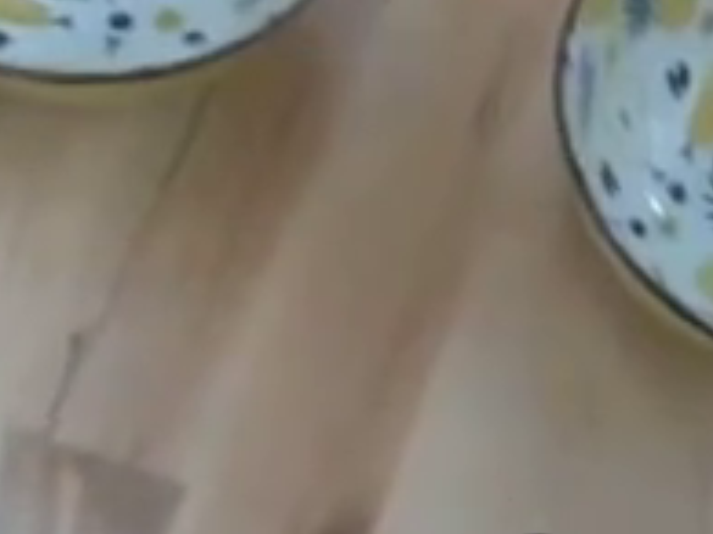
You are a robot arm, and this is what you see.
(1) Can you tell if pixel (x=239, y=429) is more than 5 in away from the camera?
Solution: Yep.
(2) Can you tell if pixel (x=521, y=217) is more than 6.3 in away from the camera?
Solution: Yep.
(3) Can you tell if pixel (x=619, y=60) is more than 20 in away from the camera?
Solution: Nope.
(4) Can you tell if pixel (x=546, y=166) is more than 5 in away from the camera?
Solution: Yep.
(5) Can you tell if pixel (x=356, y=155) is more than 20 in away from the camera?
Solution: Nope.
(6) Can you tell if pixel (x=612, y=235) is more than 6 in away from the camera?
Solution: Yep.
